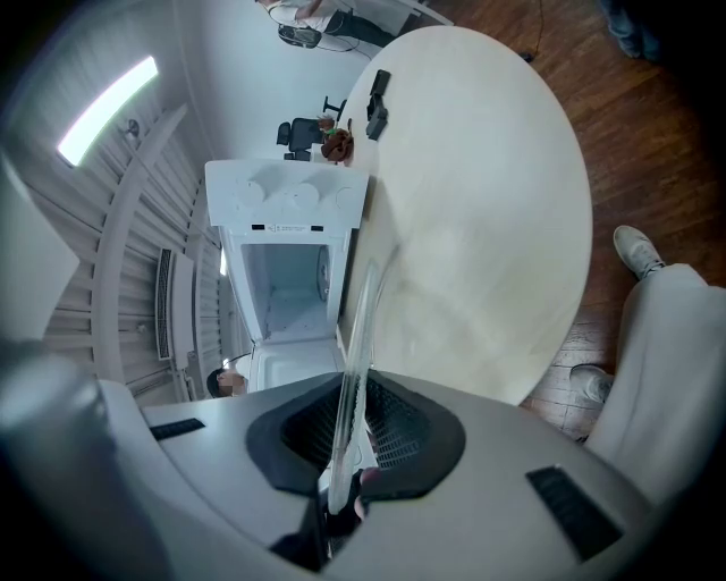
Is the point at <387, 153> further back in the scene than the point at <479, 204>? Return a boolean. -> true
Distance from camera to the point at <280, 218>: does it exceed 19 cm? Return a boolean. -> true
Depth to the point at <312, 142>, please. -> 170.1 cm.
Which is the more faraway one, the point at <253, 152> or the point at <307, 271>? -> I think the point at <253, 152>.
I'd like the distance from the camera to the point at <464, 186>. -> 11.4 cm or so.
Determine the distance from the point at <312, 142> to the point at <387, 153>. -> Around 228.3 cm, point to point.
